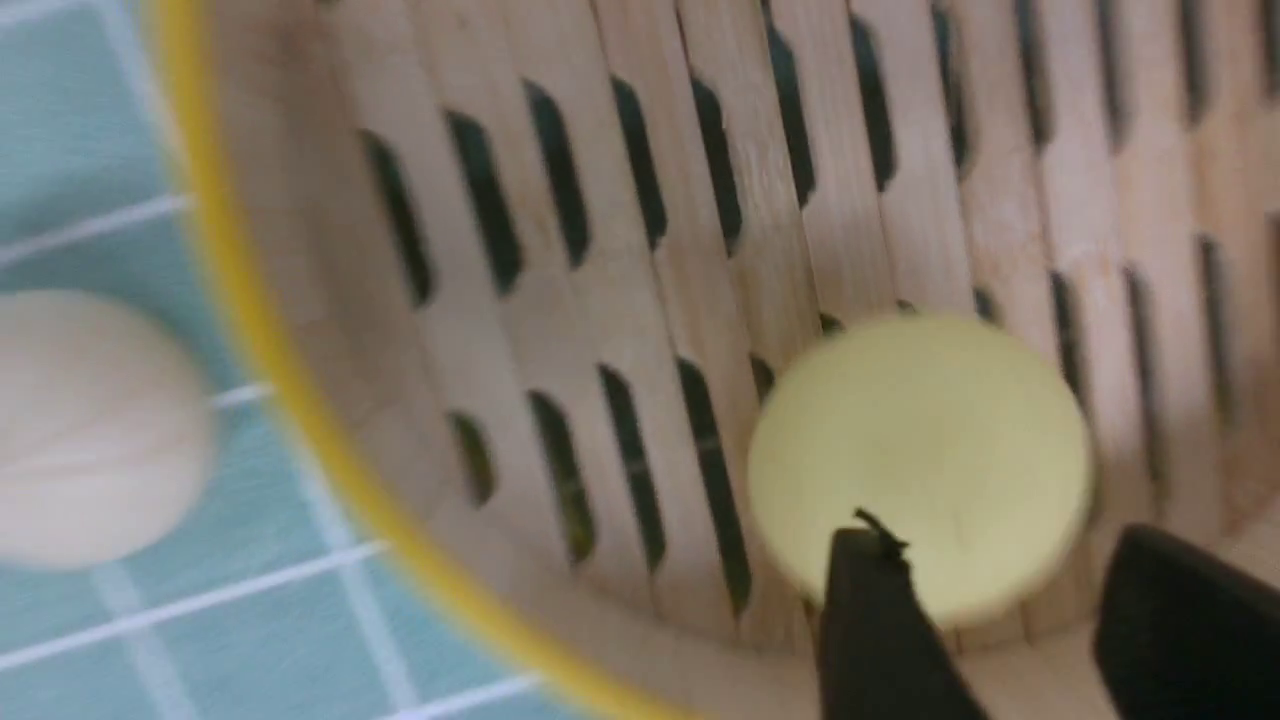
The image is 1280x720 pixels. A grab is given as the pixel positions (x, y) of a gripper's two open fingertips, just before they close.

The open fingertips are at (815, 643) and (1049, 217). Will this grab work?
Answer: Yes

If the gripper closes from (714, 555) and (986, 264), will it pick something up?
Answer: Yes

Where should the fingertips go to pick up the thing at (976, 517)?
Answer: [[740, 578], [993, 265]]

